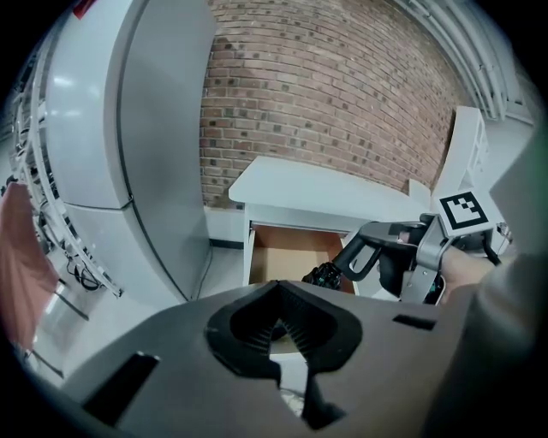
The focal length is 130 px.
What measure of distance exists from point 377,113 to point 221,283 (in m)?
1.56

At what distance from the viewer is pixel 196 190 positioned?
2.237 feet

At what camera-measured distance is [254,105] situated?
0.57 meters

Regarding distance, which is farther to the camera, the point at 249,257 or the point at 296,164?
the point at 296,164

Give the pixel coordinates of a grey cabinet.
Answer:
(155,129)

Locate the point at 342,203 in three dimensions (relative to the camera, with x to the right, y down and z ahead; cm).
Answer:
(15.9, -3.3, 28.1)

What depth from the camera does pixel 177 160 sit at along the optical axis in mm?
446

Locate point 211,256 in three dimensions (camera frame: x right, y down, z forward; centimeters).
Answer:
(-49.9, 30.9, 94.9)

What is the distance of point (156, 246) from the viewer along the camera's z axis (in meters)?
0.37

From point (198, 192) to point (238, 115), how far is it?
0.51m

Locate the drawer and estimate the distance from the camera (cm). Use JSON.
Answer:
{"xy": [287, 252], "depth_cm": 44.5}

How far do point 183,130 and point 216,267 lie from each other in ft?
2.89

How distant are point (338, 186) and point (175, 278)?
0.79m

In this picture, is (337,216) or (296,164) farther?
(296,164)

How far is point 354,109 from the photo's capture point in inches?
22.75

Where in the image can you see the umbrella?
[324, 275]

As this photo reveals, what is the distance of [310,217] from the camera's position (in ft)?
1.04

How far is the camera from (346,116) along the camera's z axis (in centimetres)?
60.8

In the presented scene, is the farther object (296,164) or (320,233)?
(296,164)

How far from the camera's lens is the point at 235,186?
24.5cm
